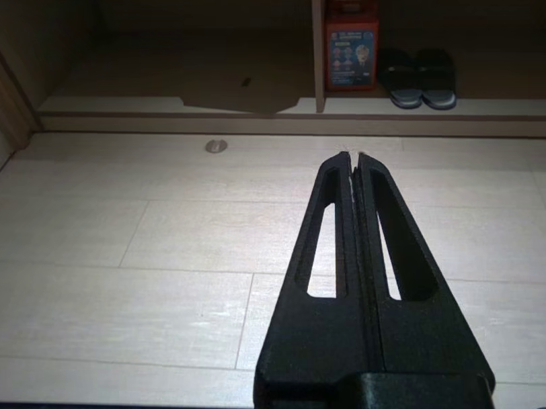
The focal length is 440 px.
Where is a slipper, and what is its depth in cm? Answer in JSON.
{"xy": [397, 69], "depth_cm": 121.2}
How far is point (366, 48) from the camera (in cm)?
112.6
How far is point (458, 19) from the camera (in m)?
1.428
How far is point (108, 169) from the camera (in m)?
1.119
